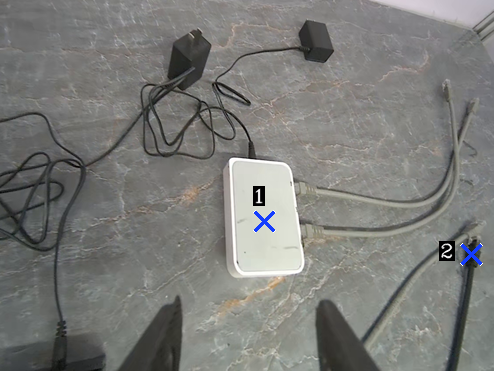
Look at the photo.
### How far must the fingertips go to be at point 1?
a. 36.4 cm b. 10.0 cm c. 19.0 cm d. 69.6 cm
c. 19.0 cm

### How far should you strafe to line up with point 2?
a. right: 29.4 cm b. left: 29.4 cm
a. right: 29.4 cm

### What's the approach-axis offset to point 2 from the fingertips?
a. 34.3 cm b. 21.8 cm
b. 21.8 cm

